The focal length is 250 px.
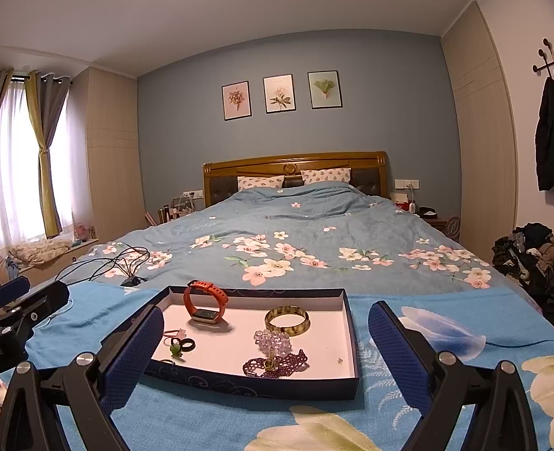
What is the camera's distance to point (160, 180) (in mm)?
2743

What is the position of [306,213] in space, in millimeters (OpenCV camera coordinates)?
(190, -79, 1630)

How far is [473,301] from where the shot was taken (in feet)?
1.018

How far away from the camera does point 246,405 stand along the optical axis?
19.5cm

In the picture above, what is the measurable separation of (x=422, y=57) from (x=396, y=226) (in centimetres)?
208.3

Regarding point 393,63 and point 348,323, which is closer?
point 348,323

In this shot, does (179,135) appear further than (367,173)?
Yes

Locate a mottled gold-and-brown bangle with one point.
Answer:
(287, 320)

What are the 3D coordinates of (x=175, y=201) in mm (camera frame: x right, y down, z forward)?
(-1145, -280, 2688)

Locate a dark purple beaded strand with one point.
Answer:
(276, 363)

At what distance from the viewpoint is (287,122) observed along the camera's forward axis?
2.319m

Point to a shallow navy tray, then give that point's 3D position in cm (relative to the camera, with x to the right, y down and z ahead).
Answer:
(255, 386), at (-1.9, 14.9, 20.0)

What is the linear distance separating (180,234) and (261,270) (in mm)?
748

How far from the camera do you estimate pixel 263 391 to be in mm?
200

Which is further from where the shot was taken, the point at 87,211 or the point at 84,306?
the point at 87,211

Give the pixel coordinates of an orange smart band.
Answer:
(205, 301)

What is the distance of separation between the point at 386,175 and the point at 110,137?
2884 mm

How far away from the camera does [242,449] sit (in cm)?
14.4

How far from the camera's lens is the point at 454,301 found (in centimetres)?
32.2

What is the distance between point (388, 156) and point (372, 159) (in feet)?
0.622

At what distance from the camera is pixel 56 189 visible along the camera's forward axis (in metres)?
1.852
